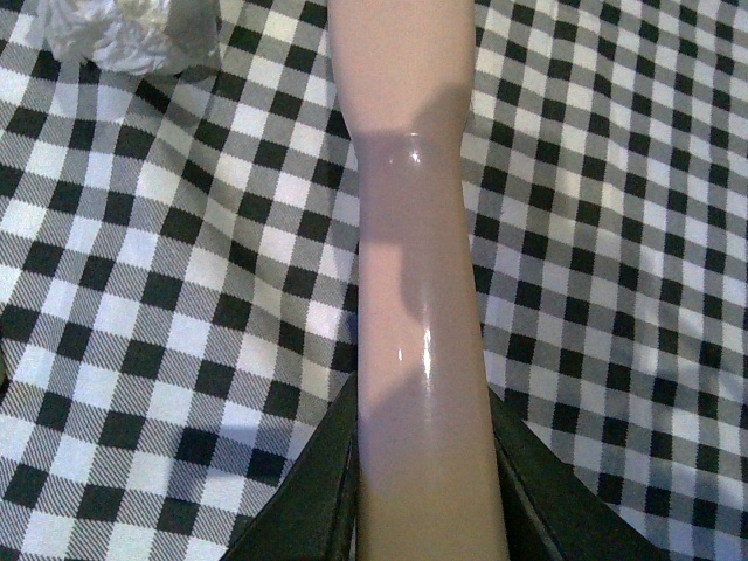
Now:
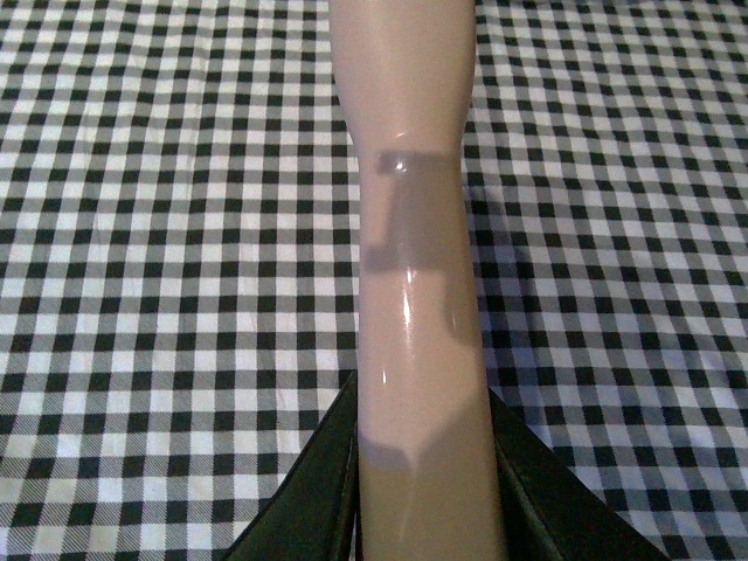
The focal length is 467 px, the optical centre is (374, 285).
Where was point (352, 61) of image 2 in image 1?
moved
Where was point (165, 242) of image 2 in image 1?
[520, 103]
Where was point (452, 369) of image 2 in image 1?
moved
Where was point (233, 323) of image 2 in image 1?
[594, 240]
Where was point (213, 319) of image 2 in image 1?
[571, 227]
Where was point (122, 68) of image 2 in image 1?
out of view
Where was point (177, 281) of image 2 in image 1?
[532, 160]
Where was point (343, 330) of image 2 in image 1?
[712, 293]
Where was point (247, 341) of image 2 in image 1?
[608, 270]
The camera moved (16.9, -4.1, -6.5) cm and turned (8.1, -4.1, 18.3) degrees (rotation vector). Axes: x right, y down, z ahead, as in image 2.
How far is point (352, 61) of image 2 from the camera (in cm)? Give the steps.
Match in image 1: it moved, so can't triangulate
Estimated depth ≈ 10.6 cm
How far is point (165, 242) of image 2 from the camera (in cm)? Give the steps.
Match in image 1: (520, 103)
Lens distortion: small
Corrected for the turn = (520, 103) rotated by (-8.1, 4.1, -18.3) degrees = (496, 132)
Disparity in x = 496 - 165 = 331 px
Pixels from centre = 496 - 374 = 122 px
Depth = (focal length · move right - pixels from centre · move ahead) / disparity = (467 · 16.9 - 122 · (-6.5)) / 331 = (7892.3 - (-793)) / 331 = 8685.3 / 331 = 26.2 cm
